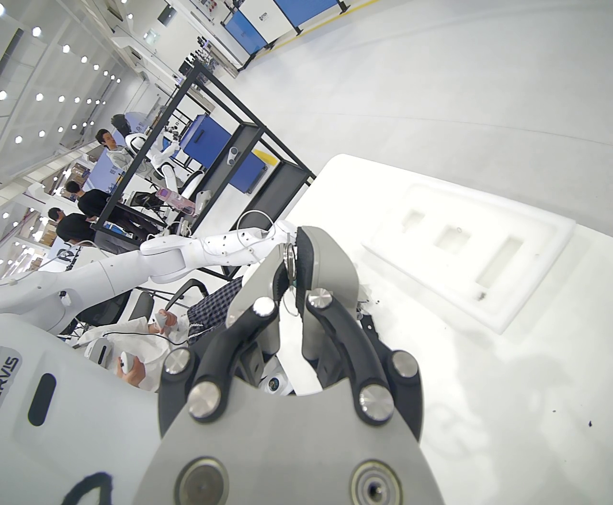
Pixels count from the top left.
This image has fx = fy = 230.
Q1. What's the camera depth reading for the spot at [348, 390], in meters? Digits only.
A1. 0.06

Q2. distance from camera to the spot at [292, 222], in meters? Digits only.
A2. 0.82

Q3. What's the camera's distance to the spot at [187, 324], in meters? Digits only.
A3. 0.98

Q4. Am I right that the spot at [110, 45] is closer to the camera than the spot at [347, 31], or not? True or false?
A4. False

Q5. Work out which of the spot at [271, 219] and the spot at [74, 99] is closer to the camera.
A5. spot at [271, 219]

